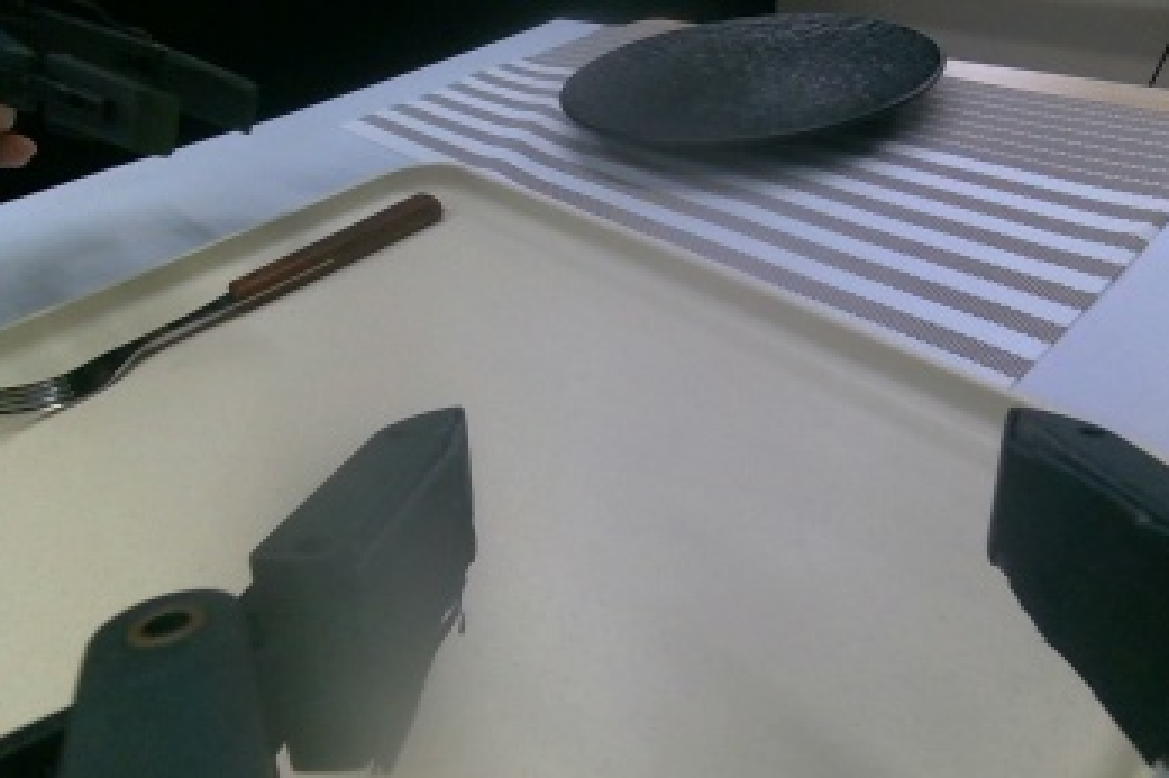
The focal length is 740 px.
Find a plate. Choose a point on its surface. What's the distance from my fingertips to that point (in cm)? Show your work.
Where the fingertips would meet: at (723, 446), depth ≈ 11.2 cm
Plate: at (779, 75), depth ≈ 43.0 cm
Forward = object depth − fingertip depth = 43.0 − 11.2 = 31.8 cm
Right of the fingertips ≈ 5.8 cm
Down from the fingertips ≈ -19.9 cm
Total distance = √(forward² + right² + down²) = √(31.8² + 5.8² + (-19.9)²) = 38.0 cm
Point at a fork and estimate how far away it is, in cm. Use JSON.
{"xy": [38, 395], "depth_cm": 26.5}
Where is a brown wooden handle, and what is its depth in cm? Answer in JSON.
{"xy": [416, 210], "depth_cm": 33.7}
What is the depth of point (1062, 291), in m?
0.248
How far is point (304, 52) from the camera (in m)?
0.724
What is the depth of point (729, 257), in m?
0.291
